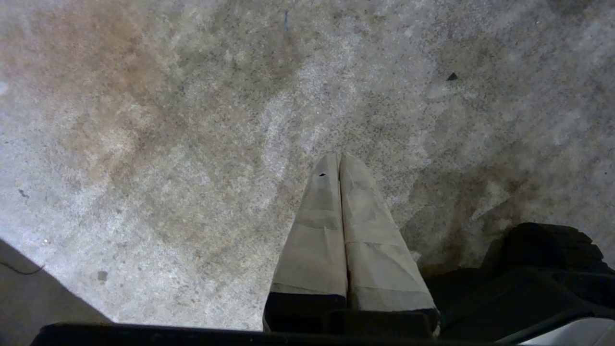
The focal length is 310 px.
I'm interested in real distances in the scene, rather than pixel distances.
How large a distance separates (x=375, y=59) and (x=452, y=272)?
1.189 ft

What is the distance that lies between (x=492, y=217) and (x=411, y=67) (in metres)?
0.270

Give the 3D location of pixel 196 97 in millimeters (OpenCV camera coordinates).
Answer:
(-167, -122, 469)

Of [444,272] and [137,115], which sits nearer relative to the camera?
[137,115]

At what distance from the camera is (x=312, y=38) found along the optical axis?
17.24 inches

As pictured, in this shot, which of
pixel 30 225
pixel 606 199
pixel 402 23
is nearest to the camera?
pixel 402 23

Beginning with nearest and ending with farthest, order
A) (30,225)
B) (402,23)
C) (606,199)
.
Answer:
(402,23)
(606,199)
(30,225)

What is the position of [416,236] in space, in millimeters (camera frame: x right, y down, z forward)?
(180, 95, 507)

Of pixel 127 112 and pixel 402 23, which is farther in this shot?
pixel 127 112

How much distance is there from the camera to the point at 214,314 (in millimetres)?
569

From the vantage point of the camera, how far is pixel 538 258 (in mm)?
424

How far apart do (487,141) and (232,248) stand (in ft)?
1.444

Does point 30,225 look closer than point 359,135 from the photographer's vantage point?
No

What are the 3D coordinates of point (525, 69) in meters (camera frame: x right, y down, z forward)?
(0.307, -0.153, 0.432)

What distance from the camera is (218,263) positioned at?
0.540 m

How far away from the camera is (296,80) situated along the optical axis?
1.489ft

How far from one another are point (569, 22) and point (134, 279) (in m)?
0.787

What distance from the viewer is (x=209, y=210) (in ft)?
1.690

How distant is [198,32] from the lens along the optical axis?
445 mm

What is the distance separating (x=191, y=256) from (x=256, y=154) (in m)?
0.218

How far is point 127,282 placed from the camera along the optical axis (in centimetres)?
56.3

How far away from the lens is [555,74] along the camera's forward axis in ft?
1.414

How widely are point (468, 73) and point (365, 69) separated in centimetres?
14.6
